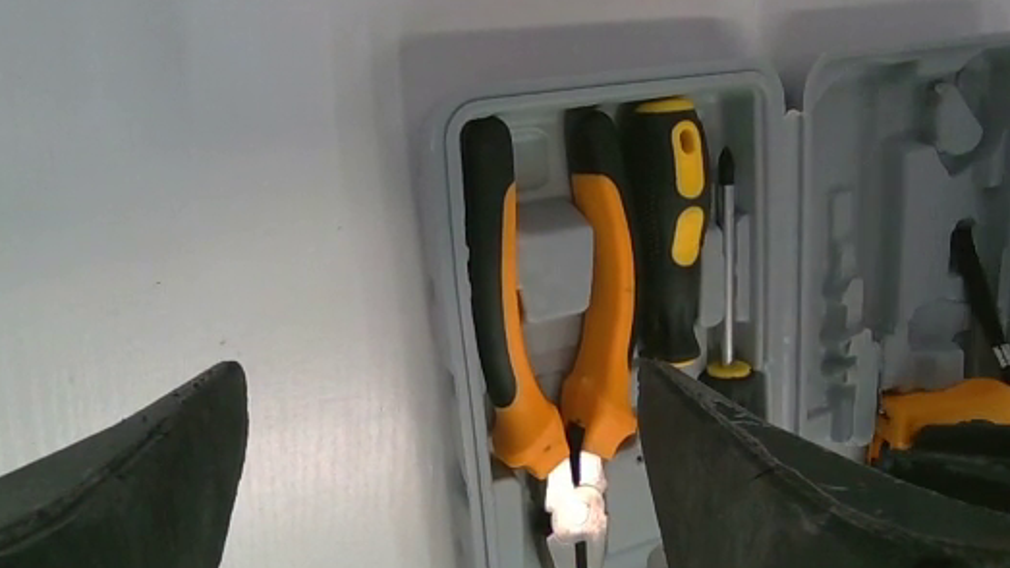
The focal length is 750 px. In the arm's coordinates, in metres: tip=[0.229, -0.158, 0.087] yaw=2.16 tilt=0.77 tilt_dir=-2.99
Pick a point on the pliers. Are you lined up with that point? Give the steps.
Pliers: pixel (564, 443)
Spot straight below the gripper: (341, 306)
Offset right in the picture ≈ 0.064 m
Offset up in the picture ≈ -0.045 m
Picture right, in the arm's axes = (cos(yaw), sin(yaw)) = (cos(2.16), sin(2.16)) = (-0.556, 0.831)
Picture up, in the arm's axes = (-sin(yaw), cos(yaw)) = (-0.831, -0.556)
Move = offset right * picture right + offset up * picture up = 0.064 * (-0.556, 0.831) + (-0.045) * (-0.831, -0.556) = (0.002, 0.078) m
Target = tip + move = (0.229, -0.158) + (0.002, 0.078) = (0.231, -0.080) m
Distance to move = sqrt(0.002^2 + 0.078^2) = 0.078 m
Lined up (within 0.02 m)? 0.078 >= 0.02, so no
